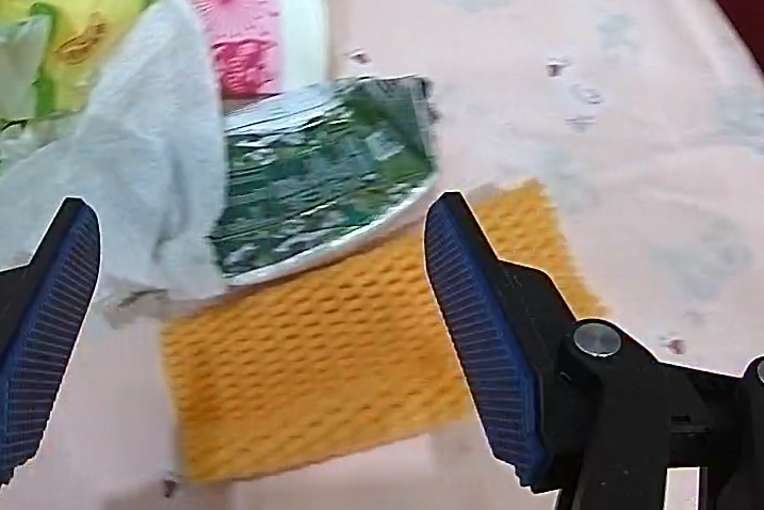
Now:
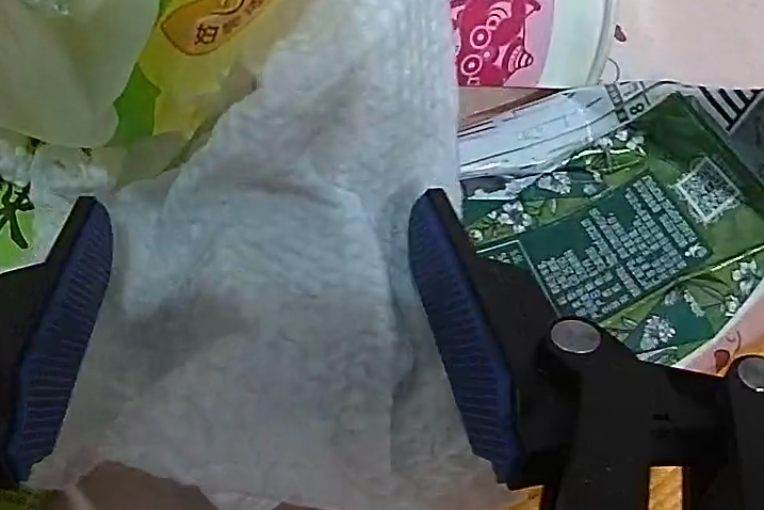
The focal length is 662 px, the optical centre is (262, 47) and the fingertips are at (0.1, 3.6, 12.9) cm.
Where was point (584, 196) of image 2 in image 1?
[309, 146]
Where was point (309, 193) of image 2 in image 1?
[134, 137]
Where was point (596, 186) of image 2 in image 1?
[318, 140]
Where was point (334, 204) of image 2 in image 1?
[147, 142]
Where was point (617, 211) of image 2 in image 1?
[327, 154]
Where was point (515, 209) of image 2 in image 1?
[264, 152]
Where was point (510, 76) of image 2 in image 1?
[257, 85]
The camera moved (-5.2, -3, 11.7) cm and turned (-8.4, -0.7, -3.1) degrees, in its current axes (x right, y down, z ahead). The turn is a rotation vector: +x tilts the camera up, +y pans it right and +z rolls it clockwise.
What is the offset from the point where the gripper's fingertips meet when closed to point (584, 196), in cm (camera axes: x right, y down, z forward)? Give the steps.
Same point in image 1: (309, 146)
Lens distortion: too large to triangulate
Depth ~ 12.6 cm
Right of the camera ~ 6.8 cm
Down from the camera ~ 3.2 cm
From the fingertips = (right, down, depth) - fingertips = (6.8, 3.2, 12.6) - (0.1, 3.6, 12.9) = (6.7, -0.4, -0.3) cm
Is that point where the fingertips would close? no
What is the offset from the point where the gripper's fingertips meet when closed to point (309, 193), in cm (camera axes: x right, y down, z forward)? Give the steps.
Same point in image 1: (134, 137)
Lens distortion: small
Corrected for the turn = (134, 137) rotated by (8.4, 0.7, 3.1) degrees = (141, 33)
Disparity in x = 141 - 309 = -168 px
Pixels from centre = 141 - 262 = -121 px
Depth = (focal length * move right - pixels from centre * move ahead) / disparity = (662 * (-5.2) - (-121) * 11.7) / (-168) = (-3442.4 - (-1415.7)) / (-168) = -2026.7 / (-168) = 12.1 cm
Right of the camera = (x - centre x) * depth / focal length = (309 - 262) * 12.1 / 662 = 0.9 cm
Down from the camera = (y - centre y) * depth / focal length = (193 - 47) * 12.1 / 662 = 2.7 cm
From the fingertips = (right, down, depth) - fingertips = (0.9, 2.7, 12.1) - (0.1, 3.6, 12.9) = (0.8, -0.9, -0.8) cm
Is that point where the fingertips would close? maybe
